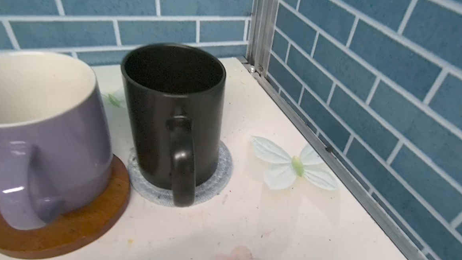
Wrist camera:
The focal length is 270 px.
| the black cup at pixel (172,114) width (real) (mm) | 75 |
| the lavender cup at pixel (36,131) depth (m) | 0.159 |
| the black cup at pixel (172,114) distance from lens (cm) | 20.0 |
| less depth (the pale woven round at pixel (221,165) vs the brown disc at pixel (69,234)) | brown disc |
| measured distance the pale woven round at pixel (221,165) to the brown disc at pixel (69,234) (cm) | 14.5 |
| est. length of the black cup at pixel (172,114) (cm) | 13.5 |
